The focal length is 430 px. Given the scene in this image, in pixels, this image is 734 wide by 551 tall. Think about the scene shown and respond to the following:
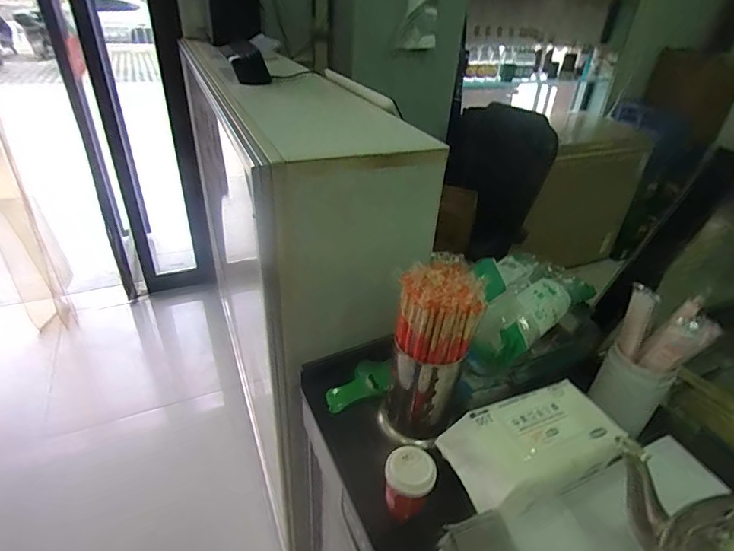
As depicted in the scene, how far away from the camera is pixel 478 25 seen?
2.01 m

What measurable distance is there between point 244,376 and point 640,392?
1574mm

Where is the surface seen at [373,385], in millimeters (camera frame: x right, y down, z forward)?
(11, 176, 688)

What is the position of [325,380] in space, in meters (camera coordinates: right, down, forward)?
(-0.068, 0.169, 0.693)

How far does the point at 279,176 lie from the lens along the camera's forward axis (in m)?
0.56

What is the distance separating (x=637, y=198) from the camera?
242.1 centimetres

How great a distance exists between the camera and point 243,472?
1.73m

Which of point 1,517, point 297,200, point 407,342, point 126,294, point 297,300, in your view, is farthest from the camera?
point 126,294

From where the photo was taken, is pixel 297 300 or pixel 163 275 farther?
pixel 163 275

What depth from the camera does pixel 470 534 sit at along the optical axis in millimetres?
471

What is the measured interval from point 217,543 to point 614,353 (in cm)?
169.9

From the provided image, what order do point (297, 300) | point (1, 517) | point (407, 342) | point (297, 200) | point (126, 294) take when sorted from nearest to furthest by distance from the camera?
point (407, 342) < point (297, 200) < point (297, 300) < point (1, 517) < point (126, 294)

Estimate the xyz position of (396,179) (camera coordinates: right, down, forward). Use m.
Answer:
(0.044, -0.144, 0.645)

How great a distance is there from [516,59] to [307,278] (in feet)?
6.78

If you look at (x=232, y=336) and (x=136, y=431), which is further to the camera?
(x=232, y=336)

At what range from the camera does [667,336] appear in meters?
0.53

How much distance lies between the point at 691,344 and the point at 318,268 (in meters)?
0.54

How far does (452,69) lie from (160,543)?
86.67 inches

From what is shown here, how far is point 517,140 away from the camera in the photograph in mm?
1749

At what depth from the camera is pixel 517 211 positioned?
5.719ft

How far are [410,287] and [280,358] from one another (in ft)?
1.48

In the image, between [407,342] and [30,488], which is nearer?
[407,342]

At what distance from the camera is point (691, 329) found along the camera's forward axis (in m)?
0.51
